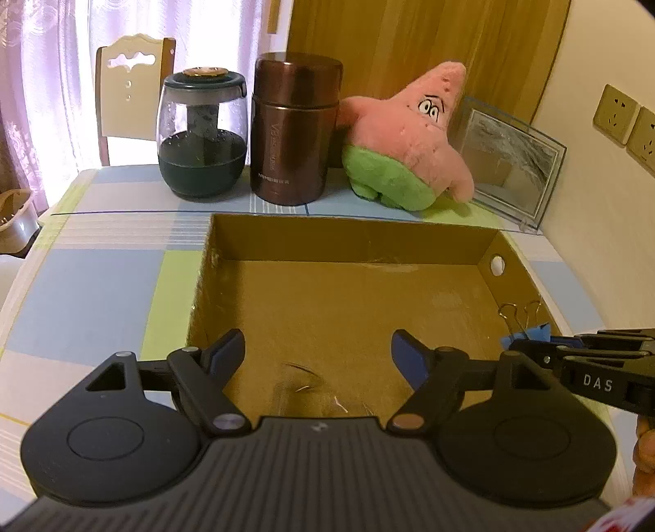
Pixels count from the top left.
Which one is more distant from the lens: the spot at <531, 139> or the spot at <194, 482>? The spot at <531, 139>.
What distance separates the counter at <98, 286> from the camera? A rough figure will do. 10 in.
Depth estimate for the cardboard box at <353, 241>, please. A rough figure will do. 13 in.
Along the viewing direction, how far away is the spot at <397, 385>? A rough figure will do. 10 in.
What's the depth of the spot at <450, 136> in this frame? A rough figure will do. 18 in.
